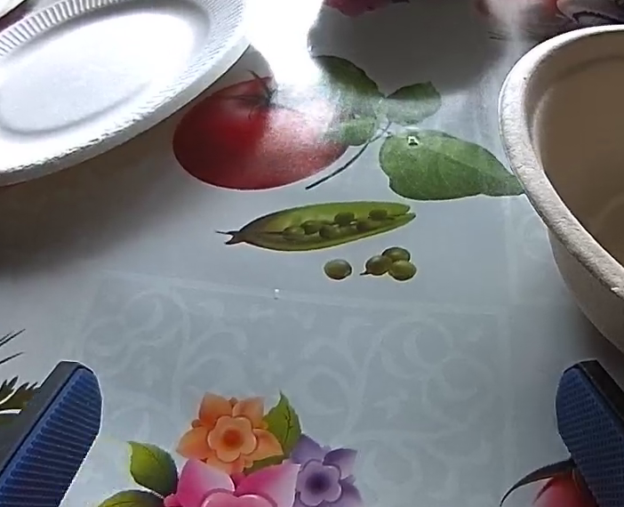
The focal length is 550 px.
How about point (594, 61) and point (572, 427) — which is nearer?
point (572, 427)

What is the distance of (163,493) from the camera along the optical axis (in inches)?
4.65

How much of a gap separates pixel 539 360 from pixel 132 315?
11.4cm

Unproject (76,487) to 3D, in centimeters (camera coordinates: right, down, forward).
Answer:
(-5.8, 5.9, 11.9)

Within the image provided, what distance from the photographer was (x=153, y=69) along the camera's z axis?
0.223 metres

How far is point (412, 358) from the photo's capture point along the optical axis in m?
0.138

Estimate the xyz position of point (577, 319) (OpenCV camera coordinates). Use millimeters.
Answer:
(74, 20, 139)

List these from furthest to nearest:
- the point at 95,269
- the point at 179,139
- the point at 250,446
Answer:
the point at 179,139 > the point at 95,269 > the point at 250,446

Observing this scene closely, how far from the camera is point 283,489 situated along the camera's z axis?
11.8 centimetres

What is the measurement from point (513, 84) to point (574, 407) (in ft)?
0.264

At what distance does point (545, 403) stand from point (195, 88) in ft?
0.499

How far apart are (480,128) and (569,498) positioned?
0.134 meters

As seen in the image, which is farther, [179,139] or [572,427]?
[179,139]

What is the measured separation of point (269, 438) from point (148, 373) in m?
0.038

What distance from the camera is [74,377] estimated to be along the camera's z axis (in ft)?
0.336

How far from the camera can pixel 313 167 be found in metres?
0.186

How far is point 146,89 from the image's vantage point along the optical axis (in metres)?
0.212

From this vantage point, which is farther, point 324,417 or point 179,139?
point 179,139

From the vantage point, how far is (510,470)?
11.6 centimetres

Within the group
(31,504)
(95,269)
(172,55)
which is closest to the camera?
(31,504)

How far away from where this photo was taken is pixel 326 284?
0.156m

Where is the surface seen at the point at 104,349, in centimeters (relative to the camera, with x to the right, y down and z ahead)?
(-5.9, 2.8, 14.7)

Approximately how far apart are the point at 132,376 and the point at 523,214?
127 millimetres
